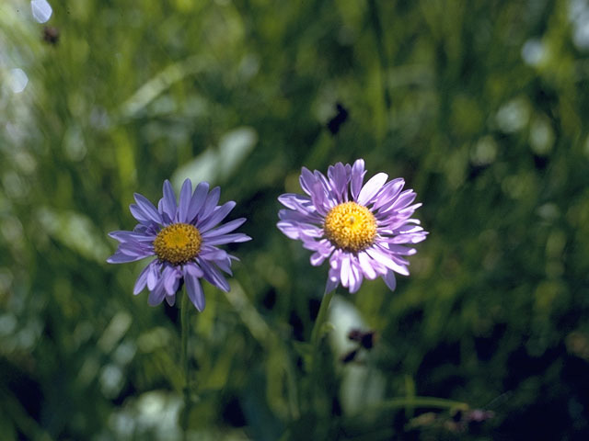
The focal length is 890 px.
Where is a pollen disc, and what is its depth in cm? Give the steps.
Location: (351, 227)
Edges: (325, 218), (375, 235)
Size in the image = √((375 − 325)² + (235 − 218)²) = 53 px
Physical size ≈ 1.5 cm
Depth = focal length × physical size ÷ size in the image = 890 × 1.5 ÷ 53 = 25.2 cm
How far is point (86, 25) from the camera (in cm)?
32.5
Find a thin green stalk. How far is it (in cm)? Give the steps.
Location: (317, 347)
Edges: (311, 408), (325, 294)
Size in the image = √((325 − 311)² + (408 − 294)²) = 115 px
Physical size ≈ 3.2 cm
Depth = focal length × physical size ÷ size in the image = 890 × 3.2 ÷ 115 = 24.8 cm
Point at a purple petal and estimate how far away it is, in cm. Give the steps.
Location: (132, 236)
Edges: (109, 234), (155, 238)
Size in the image = √((155 − 109)² + (238 − 234)²) = 46 px
Physical size ≈ 1.2 cm
Depth = focal length × physical size ÷ size in the image = 890 × 1.2 ÷ 46 = 23.2 cm
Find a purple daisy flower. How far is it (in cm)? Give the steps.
Location: (353, 223)
Edges: (285, 194), (414, 253)
Size in the image = √((414 − 285)² + (253 − 194)²) = 142 px
Physical size ≈ 3.9 cm
Depth = focal length × physical size ÷ size in the image = 890 × 3.9 ÷ 142 = 24.4 cm
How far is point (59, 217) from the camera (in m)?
0.33
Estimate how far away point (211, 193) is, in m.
0.24
